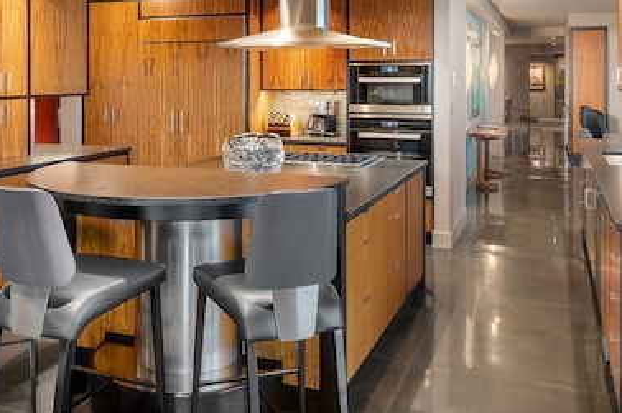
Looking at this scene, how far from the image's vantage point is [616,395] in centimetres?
338

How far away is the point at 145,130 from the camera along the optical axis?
756 cm

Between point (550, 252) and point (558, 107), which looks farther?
point (558, 107)

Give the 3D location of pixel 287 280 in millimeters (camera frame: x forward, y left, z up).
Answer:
(2440, 80, -244)

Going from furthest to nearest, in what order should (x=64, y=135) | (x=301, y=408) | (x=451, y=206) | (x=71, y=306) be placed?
(x=64, y=135) > (x=451, y=206) > (x=301, y=408) > (x=71, y=306)

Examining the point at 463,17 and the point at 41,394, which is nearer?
the point at 41,394

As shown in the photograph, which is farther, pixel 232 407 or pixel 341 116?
pixel 341 116

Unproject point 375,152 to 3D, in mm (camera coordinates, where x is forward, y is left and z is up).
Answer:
(6805, -600, 507)

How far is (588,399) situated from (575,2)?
28.0 ft

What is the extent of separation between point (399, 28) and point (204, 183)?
409 centimetres

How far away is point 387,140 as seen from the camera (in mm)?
6744

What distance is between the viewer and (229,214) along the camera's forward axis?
9.09 feet

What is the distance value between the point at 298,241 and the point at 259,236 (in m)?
0.13

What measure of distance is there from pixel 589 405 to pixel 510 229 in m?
4.17

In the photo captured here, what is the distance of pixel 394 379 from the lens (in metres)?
3.68

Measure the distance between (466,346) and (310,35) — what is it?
226 centimetres

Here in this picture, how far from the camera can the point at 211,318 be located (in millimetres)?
3163

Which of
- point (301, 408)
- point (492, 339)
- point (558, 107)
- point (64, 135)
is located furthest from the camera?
point (558, 107)

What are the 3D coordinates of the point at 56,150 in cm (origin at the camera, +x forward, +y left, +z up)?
(610, 215, 47)

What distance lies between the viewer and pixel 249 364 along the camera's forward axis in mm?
2444

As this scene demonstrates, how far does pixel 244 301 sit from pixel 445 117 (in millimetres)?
4457

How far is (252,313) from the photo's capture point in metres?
2.48

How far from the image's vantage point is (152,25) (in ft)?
24.3
